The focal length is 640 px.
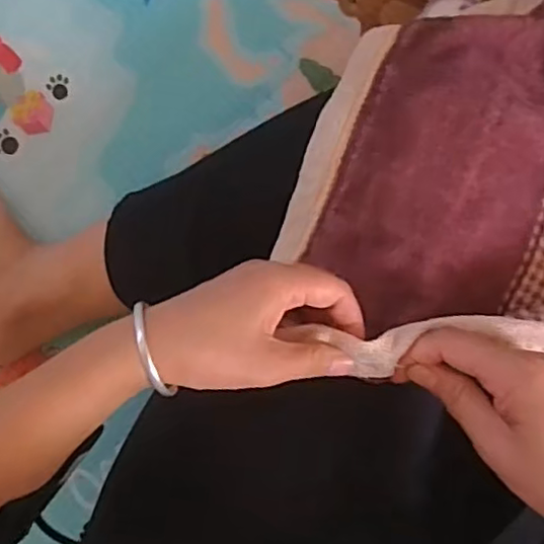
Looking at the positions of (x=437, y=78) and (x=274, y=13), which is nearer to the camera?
(x=437, y=78)

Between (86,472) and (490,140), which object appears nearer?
(490,140)

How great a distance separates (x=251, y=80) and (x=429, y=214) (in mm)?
233

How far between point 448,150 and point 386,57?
3.30 inches

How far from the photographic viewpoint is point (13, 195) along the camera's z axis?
0.543 metres

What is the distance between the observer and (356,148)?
418 mm

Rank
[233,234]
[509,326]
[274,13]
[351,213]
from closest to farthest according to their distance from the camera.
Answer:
[509,326]
[351,213]
[233,234]
[274,13]

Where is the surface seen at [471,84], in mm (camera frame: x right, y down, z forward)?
(130, -123, 416)

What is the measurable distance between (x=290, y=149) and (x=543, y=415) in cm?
24.5

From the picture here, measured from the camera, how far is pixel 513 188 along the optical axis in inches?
16.73

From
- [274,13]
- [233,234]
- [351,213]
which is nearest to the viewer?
[351,213]

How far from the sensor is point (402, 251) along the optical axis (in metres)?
0.396

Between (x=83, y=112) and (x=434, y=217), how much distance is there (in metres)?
0.335

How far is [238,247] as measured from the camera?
0.479m

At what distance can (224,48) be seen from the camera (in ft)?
1.799

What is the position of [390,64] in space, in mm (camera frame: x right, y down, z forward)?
(81, -143, 431)

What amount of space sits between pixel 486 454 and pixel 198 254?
239 mm

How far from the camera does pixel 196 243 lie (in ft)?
1.585

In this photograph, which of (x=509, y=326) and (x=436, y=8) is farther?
(x=436, y=8)

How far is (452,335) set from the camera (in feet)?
1.145

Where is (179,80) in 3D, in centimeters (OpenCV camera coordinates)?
(-8.3, -17.2, 55.5)

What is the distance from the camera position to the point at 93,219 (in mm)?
546
